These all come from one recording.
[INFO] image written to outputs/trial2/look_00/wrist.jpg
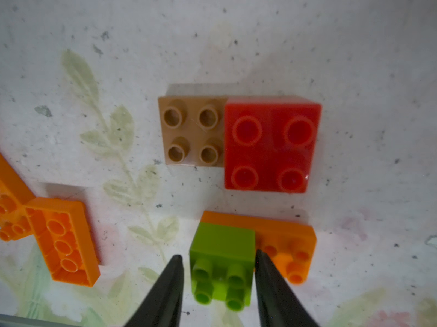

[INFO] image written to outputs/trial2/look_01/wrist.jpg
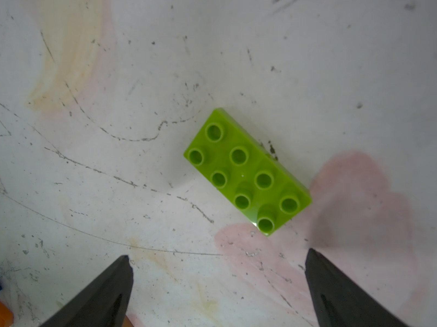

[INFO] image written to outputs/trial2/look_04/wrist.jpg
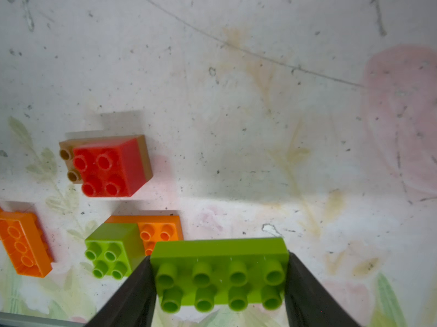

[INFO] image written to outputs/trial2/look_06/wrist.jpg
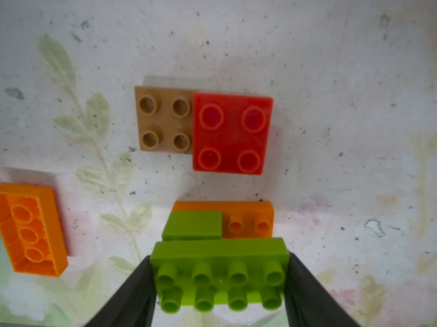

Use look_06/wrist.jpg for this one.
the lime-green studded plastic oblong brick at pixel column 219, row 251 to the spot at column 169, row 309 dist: 3.5 centimeters
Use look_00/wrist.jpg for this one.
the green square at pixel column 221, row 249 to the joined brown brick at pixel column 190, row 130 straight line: 5.7 centimeters
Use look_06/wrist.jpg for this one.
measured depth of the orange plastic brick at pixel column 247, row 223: 11.5 centimeters
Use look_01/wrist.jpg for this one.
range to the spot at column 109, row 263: 17.1 centimeters
